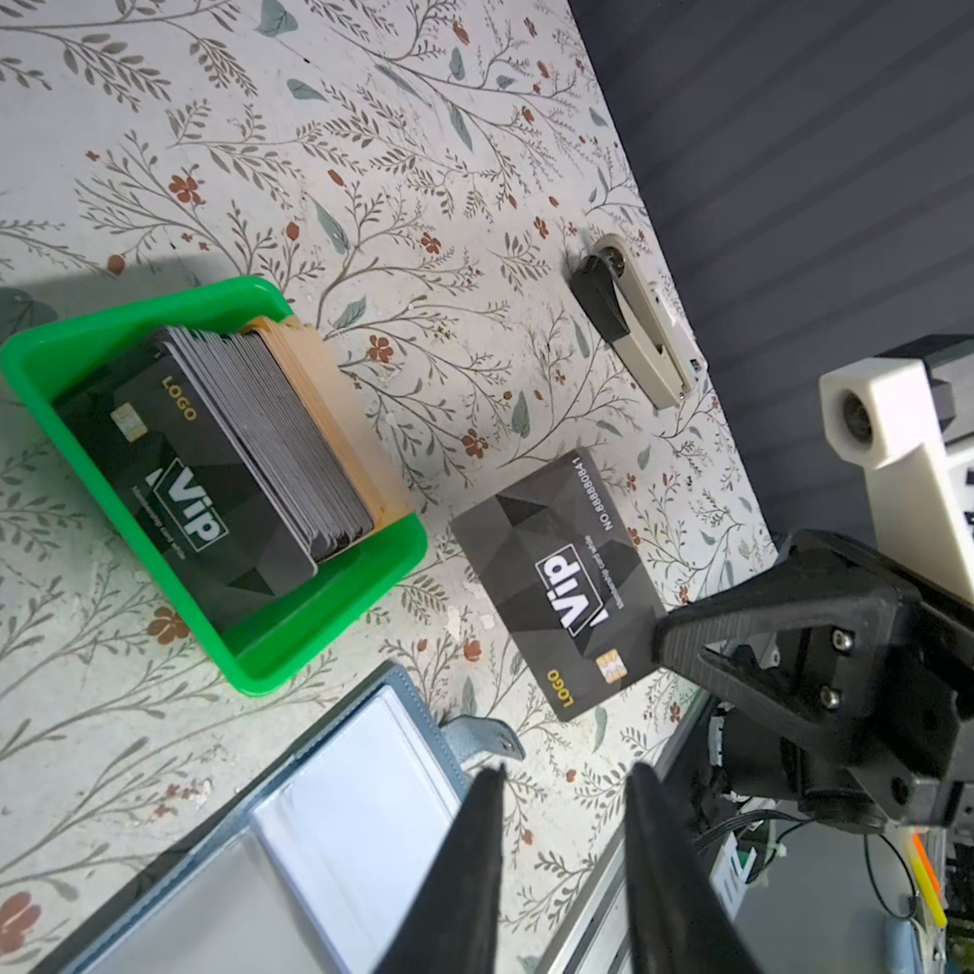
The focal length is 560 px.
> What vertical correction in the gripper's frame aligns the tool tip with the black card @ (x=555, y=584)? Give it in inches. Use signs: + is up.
-1.2
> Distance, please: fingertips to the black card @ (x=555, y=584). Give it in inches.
4.1
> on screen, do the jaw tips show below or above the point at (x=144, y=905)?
above
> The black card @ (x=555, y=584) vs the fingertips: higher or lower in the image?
higher
